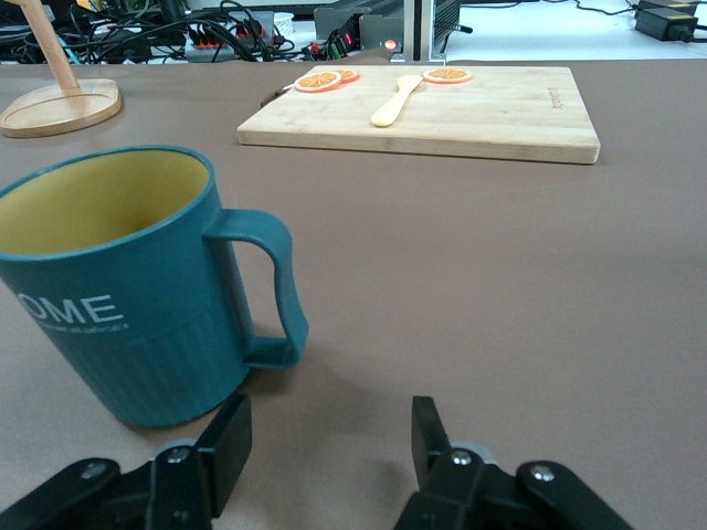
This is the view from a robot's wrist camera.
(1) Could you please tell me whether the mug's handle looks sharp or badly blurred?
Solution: The mug's handle looks reasonably sharp, without bad blurring.
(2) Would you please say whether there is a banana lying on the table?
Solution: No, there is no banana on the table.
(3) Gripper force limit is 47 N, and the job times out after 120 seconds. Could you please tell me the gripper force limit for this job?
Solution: The limit is 47 N.
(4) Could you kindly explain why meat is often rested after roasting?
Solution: Resting helps the meat keep more of its juices when it is sliced.
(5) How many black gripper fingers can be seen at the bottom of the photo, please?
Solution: Two black gripper fingers can be seen.
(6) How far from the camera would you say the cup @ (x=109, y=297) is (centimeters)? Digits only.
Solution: 13.7
